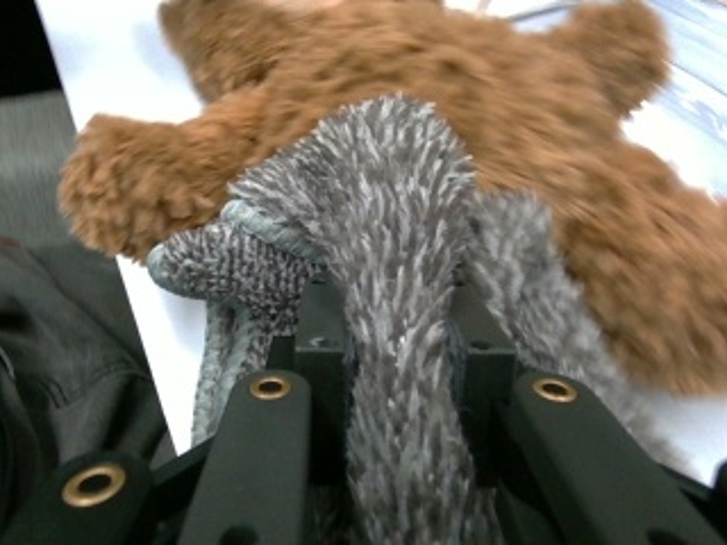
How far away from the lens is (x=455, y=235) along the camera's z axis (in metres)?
0.090

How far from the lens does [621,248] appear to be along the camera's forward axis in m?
0.109

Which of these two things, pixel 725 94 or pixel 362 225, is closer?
pixel 362 225

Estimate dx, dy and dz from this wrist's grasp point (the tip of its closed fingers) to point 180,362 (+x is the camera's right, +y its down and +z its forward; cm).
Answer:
(-7.8, 3.1, 8.7)

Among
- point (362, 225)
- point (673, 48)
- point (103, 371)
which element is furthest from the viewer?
point (673, 48)

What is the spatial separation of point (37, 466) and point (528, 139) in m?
0.299

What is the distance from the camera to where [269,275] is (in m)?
0.099

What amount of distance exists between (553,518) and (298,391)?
0.034m

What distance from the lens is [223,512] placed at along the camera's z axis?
4.8 centimetres

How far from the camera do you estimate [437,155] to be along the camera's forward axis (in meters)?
0.096

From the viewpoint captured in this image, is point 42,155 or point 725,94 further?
point 42,155

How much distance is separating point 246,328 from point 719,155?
31.8 cm

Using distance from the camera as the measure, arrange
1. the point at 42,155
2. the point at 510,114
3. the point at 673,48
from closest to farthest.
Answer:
1. the point at 510,114
2. the point at 673,48
3. the point at 42,155

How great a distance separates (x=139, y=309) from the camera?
0.705 ft

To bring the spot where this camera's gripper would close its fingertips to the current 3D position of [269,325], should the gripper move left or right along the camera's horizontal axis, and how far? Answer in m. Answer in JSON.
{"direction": "left", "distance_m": 0.021}

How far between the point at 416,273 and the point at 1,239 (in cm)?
40.3

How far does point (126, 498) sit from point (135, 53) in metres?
0.374

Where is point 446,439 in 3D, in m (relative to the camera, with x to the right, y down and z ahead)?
(0.012, 0.024, 0.071)

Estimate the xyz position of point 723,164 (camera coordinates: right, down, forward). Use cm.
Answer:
(20.7, -6.2, 29.5)

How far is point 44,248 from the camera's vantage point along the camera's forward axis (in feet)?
1.250

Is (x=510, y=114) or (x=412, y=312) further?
(x=510, y=114)

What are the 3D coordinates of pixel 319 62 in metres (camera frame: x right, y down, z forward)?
(-0.015, -0.073, 0.170)

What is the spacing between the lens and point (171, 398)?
190 mm

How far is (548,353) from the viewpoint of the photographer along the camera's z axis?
9.2 cm

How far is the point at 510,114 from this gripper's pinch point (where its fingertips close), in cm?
7.4

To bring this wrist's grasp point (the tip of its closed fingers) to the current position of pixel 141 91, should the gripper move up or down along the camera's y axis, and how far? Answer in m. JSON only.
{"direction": "up", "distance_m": 0.126}
